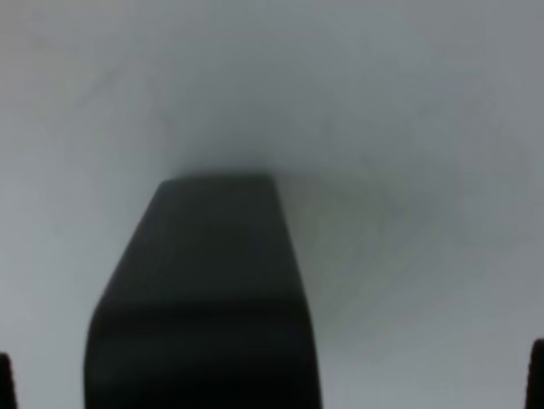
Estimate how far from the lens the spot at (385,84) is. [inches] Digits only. 7.7
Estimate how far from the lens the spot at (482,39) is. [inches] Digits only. 7.7
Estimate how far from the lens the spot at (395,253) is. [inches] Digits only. 8.1
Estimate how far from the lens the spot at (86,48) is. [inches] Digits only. 7.4
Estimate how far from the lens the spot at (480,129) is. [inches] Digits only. 7.9
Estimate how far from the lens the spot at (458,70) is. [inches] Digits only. 7.7
